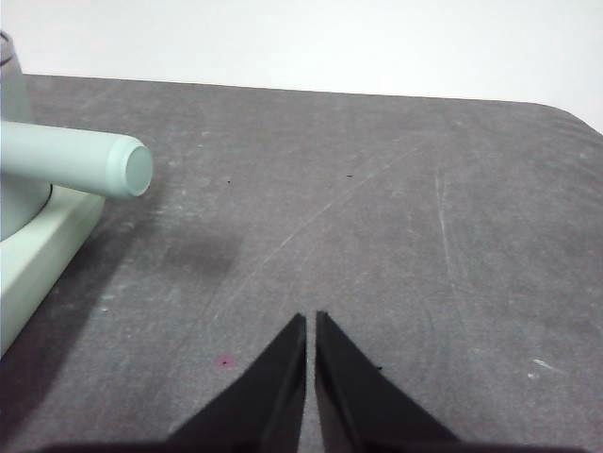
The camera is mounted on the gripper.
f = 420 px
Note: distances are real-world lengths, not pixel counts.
point (560, 141) to point (202, 52) straight line: 53.2 cm
point (526, 364) to point (49, 75) straight line: 73.9 cm
point (499, 179) to point (236, 157) straight line: 28.9 cm
depth reading for point (202, 52): 65.8 cm
point (256, 320) depth (from camera): 27.5 cm
point (49, 75) depth: 66.1 cm
greater camera distance (point (236, 157), point (526, 364)): point (236, 157)
